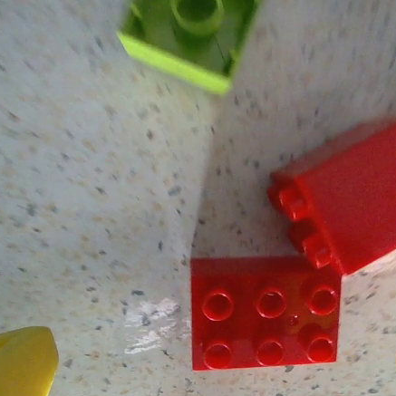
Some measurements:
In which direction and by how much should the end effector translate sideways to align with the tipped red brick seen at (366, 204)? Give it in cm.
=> right: 3.8
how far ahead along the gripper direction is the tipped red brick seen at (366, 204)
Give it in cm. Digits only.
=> 1.9
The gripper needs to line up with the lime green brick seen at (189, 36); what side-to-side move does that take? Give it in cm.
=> left: 1.0
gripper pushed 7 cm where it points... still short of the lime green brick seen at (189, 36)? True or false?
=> false
